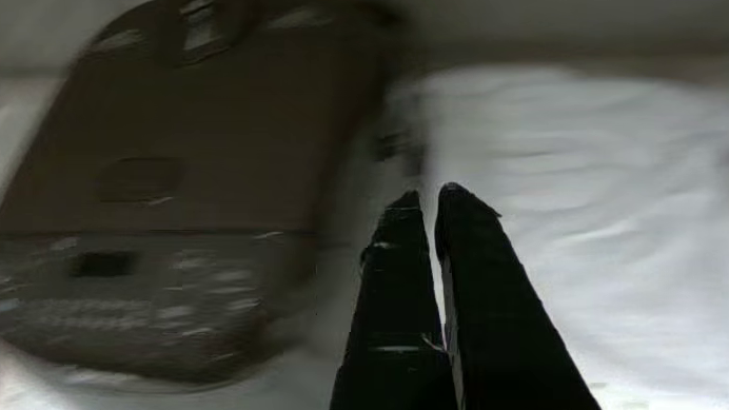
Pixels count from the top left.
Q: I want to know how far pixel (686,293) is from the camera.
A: 48.9cm
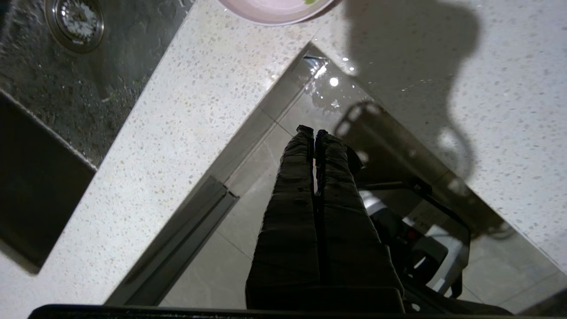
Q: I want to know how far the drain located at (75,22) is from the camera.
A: 51.2cm
